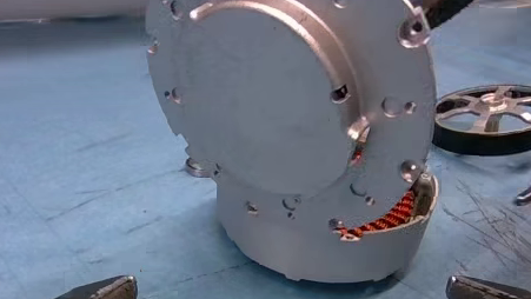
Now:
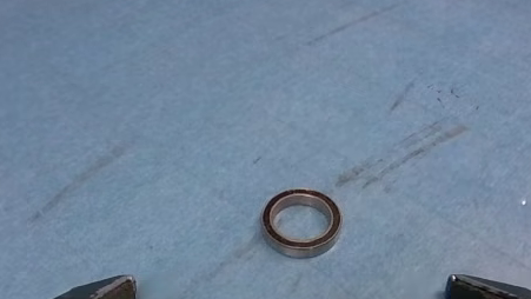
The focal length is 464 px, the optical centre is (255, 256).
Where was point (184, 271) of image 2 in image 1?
[146, 174]
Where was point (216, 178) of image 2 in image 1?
[169, 149]
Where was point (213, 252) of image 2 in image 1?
[161, 170]
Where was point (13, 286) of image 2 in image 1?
[63, 170]
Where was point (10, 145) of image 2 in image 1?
[66, 125]
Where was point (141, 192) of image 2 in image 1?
[131, 149]
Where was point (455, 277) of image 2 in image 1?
on the gripper
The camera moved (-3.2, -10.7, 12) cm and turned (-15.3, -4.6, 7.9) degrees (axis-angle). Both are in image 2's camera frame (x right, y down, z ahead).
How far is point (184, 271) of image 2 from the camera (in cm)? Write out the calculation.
In image 1: (146, 174)
Lens distortion: small
Corrected for the turn = (146, 174) rotated by (15.3, 4.6, -7.9) degrees = (158, 55)
Disparity in y = 55 - 271 = -216 px
Pixels from centre = 55 - 256 = -201 px
Depth = (focal length * move down - pixels from centre * move ahead) / disparity = (464 * (-10.7) - (-201) * 12) / (-216) = (-4964.8 - (-2412)) / (-216) = -2552.8 / (-216) = 11.8 cm
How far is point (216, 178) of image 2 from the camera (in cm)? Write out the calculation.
In image 1: (169, 149)
Lens distortion: small
Corrected for the turn = (169, 149) rotated by (15.3, 4.6, -7.9) degrees = (176, 21)
Disparity in y = 21 - 178 = -157 px
Pixels from centre = 21 - 256 = -235 px
Depth = (focal length * move down - pixels from centre * move ahead) / disparity = (464 * (-10.7) - (-235) * 12) / (-157) = (-4964.8 - (-2820)) / (-157) = -2144.8 / (-157) = 13.7 cm
